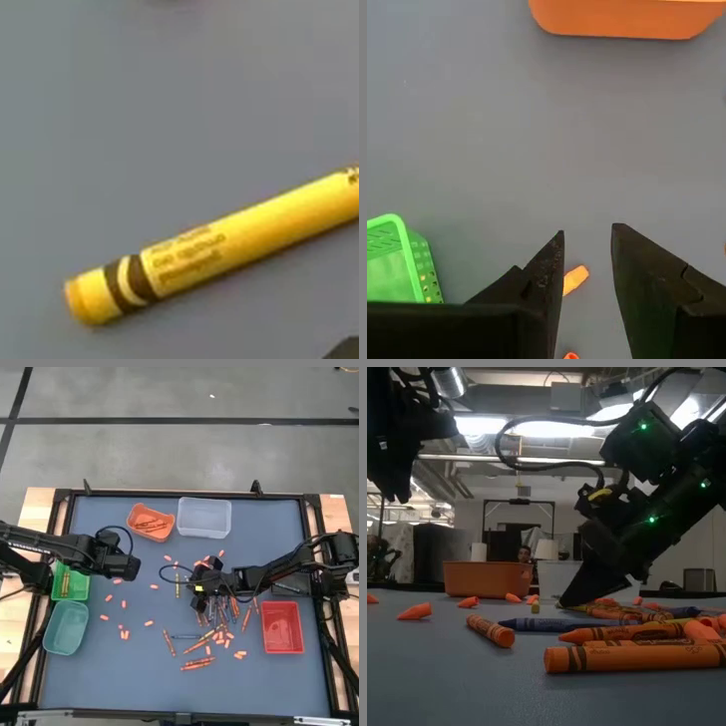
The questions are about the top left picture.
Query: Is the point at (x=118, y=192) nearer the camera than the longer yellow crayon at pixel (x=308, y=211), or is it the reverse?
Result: The longer yellow crayon at pixel (x=308, y=211).
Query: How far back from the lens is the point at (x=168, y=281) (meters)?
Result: 0.122 meters.
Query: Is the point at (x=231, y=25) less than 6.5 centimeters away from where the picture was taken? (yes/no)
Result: No.
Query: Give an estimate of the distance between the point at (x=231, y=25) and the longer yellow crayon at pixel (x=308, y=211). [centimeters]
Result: 5.4 centimeters.
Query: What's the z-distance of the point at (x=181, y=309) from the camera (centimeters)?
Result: 12.3 centimeters.
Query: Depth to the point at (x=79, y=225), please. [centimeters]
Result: 13.8 centimeters.
